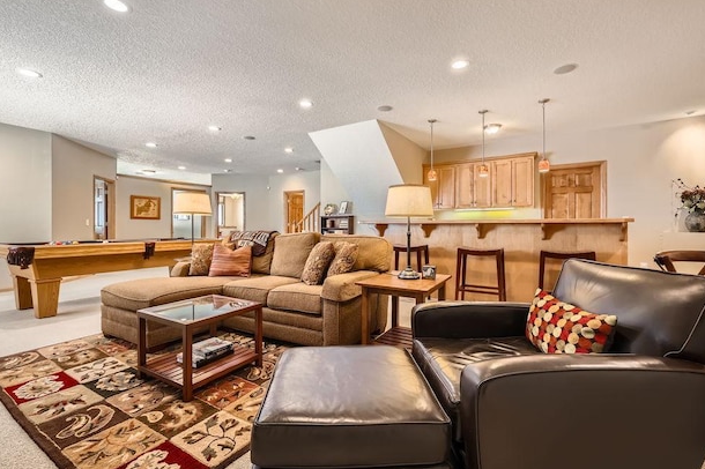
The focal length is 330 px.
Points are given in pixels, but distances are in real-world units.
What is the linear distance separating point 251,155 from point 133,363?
5323 millimetres

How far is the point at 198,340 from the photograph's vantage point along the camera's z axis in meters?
2.72

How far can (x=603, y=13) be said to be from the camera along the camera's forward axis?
232 cm

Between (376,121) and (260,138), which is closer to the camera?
(376,121)

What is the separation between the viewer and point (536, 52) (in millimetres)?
2840

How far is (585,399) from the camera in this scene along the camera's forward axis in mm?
903

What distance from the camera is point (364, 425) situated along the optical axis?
945 millimetres

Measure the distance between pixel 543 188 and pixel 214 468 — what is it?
6.05 metres

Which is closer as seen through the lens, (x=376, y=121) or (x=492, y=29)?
(x=492, y=29)

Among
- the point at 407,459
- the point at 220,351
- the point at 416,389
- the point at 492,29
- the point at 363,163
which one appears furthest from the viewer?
the point at 363,163

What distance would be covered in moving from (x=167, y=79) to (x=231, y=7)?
1.53 meters

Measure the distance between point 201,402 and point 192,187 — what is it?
992 cm

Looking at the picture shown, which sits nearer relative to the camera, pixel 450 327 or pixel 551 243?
pixel 450 327

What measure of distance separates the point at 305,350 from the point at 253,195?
27.8 ft

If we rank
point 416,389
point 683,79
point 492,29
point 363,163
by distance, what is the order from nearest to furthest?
point 416,389 < point 492,29 < point 683,79 < point 363,163

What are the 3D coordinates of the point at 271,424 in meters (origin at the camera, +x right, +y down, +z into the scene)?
(-0.24, 0.56, 0.95)

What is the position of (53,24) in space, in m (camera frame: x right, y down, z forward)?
(-2.24, -1.57, 2.52)

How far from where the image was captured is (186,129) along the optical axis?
518 centimetres

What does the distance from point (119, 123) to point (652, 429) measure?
619cm

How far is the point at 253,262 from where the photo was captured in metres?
3.51

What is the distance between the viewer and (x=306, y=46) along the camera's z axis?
9.20 ft

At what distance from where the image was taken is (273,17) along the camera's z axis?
7.98 ft

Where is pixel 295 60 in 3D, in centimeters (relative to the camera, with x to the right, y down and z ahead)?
(-52, -160, 304)
